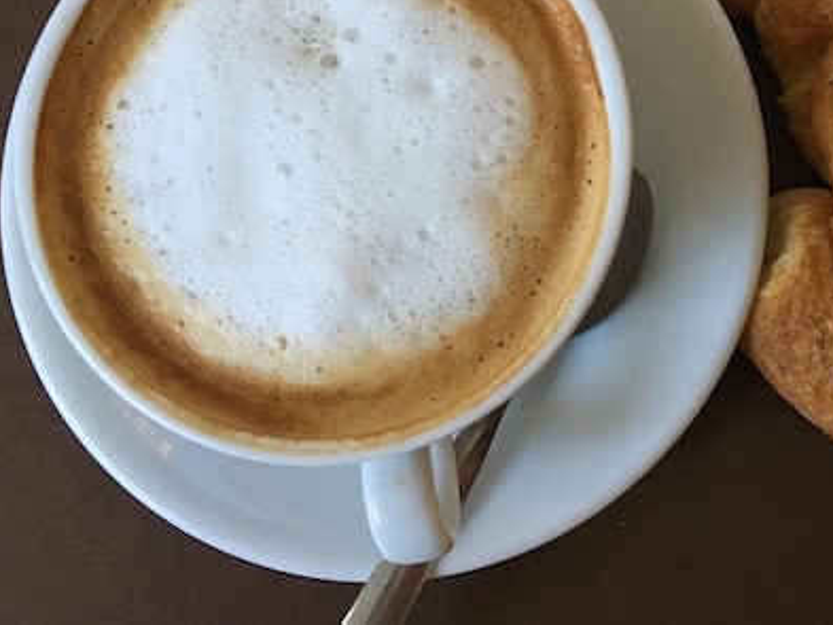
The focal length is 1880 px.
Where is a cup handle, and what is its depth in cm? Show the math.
Pixel: (414, 503)
Opposite edges: (405, 564), (420, 448)
Span in pixels = sqrt((420 - 405)^2 + (564 - 448)^2) = 117 px
Actual span ≈ 2.0 cm
Distance from the camera = focal length * actual span / span in pixels = 1880 * 2.0 / 117 = 32.1 cm
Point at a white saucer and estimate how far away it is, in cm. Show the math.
Pixel: (605, 365)
Opposite edges: (274, 562), (713, 3)
Span in pixels = sqrt((713 - 274)^2 + (562 - 3)^2) = 711 px
Actual span ≈ 13.5 cm
Distance from the camera = focal length * actual span / span in pixels = 1880 * 13.5 / 711 = 35.7 cm
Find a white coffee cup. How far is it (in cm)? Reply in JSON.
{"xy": [291, 115], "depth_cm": 31.4}
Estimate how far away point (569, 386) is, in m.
0.363
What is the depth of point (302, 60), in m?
0.315
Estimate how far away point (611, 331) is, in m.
0.360
